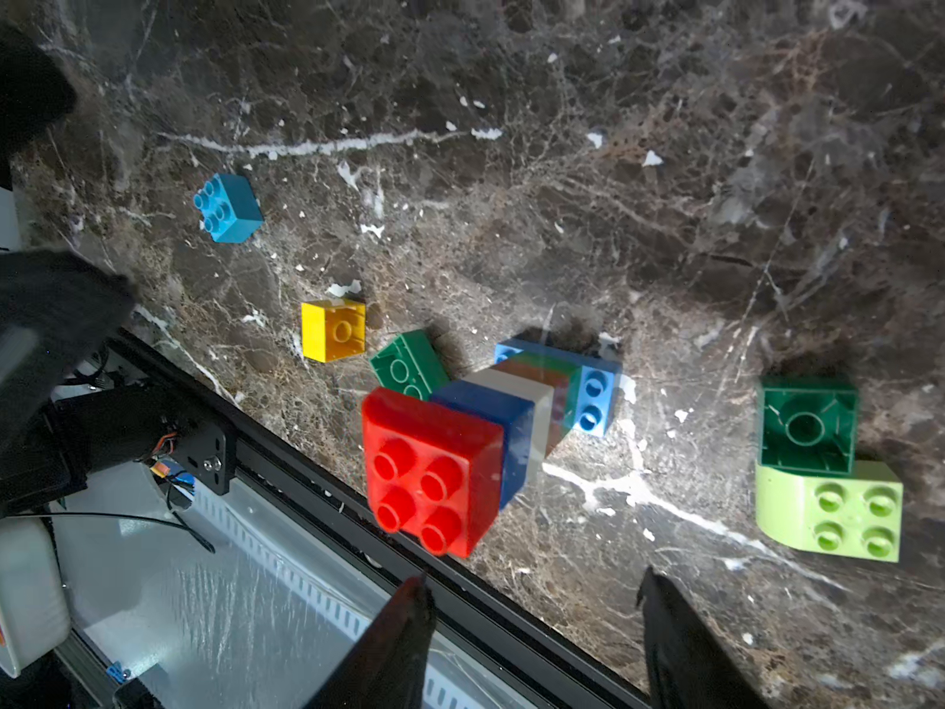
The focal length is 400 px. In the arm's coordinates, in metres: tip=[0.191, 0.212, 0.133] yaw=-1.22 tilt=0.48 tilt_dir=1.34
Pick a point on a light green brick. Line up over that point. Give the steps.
Light green brick: pixel (830, 515)
Going straight down, the gripper lands at: (630, 421)
Offset right in the image ~ 0.085 m
Offset up in the image ~ -0.019 m
Image right, in the arm's axes = (cos(yaw), sin(yaw)) = (cos(-1.22), sin(-1.22)) = (0.344, -0.939)
Image up, in the arm's axes = (-sin(yaw), cos(yaw)) = (0.939, 0.344)
Move = offset right * image right + offset up * image up = 0.085 * (0.344, -0.939) + (-0.019) * (0.939, 0.344) = (0.011, -0.086) m
New position = tip + move = (0.191, 0.212) + (0.011, -0.086) = (0.202, 0.126) m
Length of the move = sqrt(0.011**2 + (-0.086)**2) = 0.087 m
Lined up before moving (within 0.02 m)? 0.087 >= 0.02, so no
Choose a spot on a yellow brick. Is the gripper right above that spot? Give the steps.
Yellow brick: pixel (330, 318)
Going straight down, the gripper lands at: (630, 421)
Offset right in the image ~ -0.178 m
Offset up in the image ~ 0.045 m
Image right, in the arm's axes = (cos(yaw), sin(yaw)) = (cos(-1.22), sin(-1.22)) = (0.344, -0.939)
Image up, in the arm's axes = (-sin(yaw), cos(yaw)) = (0.939, 0.344)
Move = offset right * image right + offset up * image up = -0.178 * (0.344, -0.939) + 0.045 * (0.939, 0.344) = (-0.019, 0.183) m
New position = tip + move = (0.191, 0.212) + (-0.019, 0.183) = (0.172, 0.395) m
Length of the move = sqrt((-0.019)**2 + 0.183**2) = 0.184 m
Lined up (within 0.02 m)? 0.184 >= 0.02, so no
